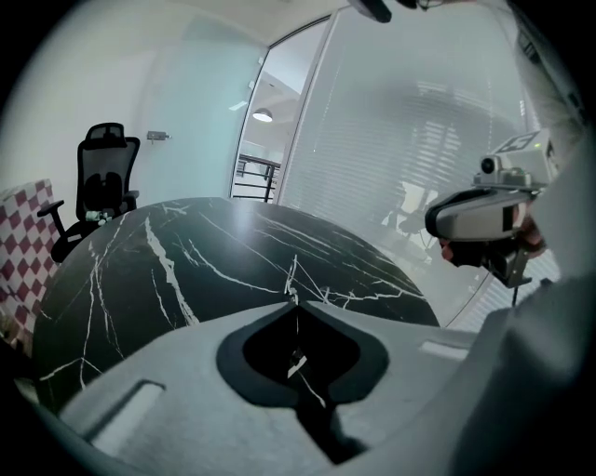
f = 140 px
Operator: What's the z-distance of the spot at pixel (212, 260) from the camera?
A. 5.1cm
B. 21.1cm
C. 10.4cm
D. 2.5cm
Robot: B. 21.1cm
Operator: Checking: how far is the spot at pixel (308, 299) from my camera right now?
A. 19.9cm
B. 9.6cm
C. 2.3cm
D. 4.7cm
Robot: A. 19.9cm
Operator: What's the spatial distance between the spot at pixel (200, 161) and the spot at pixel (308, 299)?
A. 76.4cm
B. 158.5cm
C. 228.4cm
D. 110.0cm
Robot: B. 158.5cm
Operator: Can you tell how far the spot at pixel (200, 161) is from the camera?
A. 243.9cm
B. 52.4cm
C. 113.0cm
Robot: C. 113.0cm
